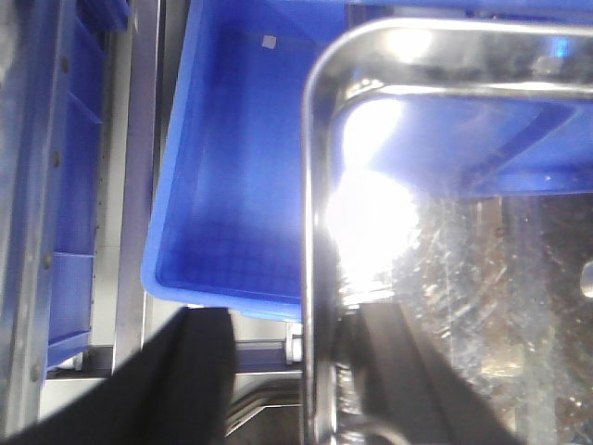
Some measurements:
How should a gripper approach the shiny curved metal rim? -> Slowly, avoiding hard contact
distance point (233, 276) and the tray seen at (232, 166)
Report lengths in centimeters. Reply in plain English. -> Measured in 3D, the distance from point (233, 276) to the tray seen at (232, 166) is 17.3 cm.
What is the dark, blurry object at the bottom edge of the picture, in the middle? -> The gripper's fingers
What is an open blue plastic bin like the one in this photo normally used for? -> It is normally used for holding and sorting items.
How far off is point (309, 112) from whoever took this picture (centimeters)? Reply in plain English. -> Seen from the camera, point (309, 112) lies at a depth of 12.7 cm.
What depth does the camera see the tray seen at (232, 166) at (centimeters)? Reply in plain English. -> From where the picture was taken, the tray seen at (232, 166) is about 72.3 cm away.
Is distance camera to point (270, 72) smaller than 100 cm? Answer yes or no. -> yes
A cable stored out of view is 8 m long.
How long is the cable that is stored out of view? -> The cable is 8 m long.
